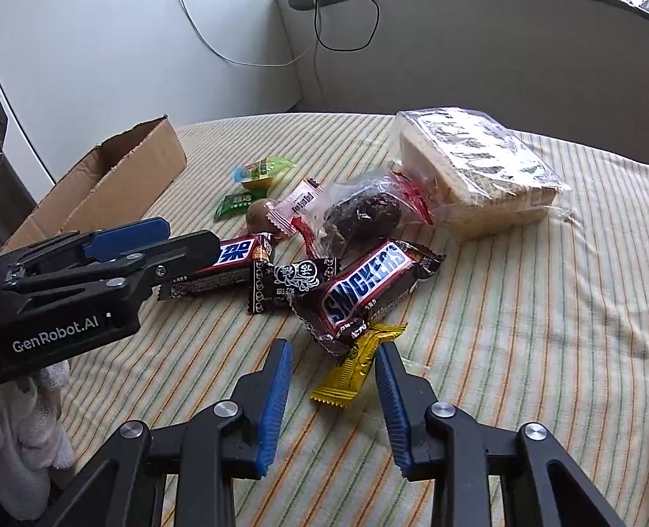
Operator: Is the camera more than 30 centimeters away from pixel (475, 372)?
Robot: No
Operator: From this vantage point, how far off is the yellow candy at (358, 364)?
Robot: About 12.5 centimeters from the camera.
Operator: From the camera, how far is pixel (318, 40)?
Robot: Its depth is about 60.2 centimeters.
